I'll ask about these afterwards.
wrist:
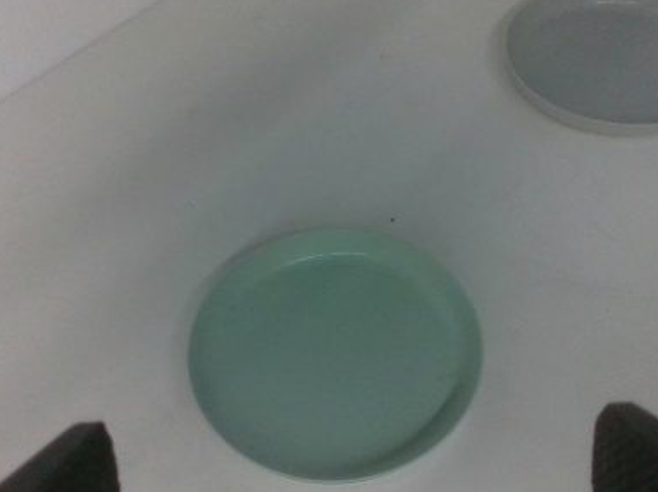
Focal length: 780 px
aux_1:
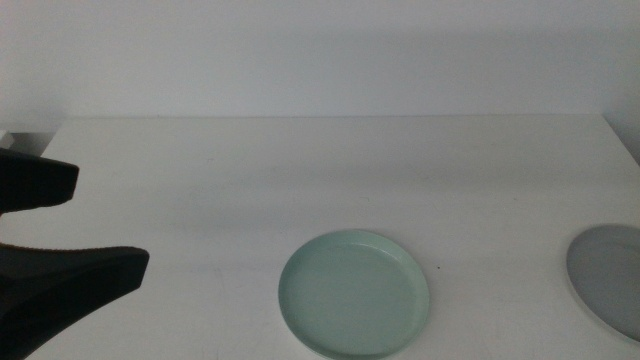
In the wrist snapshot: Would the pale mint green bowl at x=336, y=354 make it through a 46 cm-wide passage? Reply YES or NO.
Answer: YES.
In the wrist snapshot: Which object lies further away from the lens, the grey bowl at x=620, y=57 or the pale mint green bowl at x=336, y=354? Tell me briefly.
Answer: The grey bowl.
